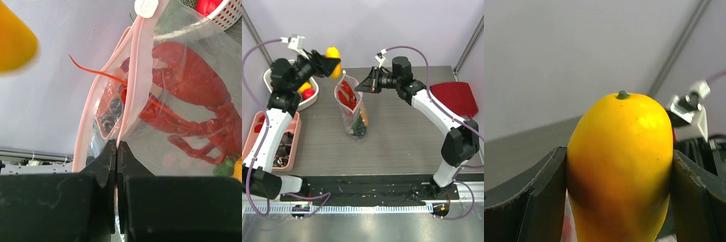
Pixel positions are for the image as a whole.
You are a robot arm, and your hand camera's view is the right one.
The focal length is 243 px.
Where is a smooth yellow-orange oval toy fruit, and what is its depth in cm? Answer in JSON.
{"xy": [620, 178], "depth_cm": 10.9}
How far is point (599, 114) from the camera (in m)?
0.12
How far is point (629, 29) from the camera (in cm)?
69.0
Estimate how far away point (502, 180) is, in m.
0.55
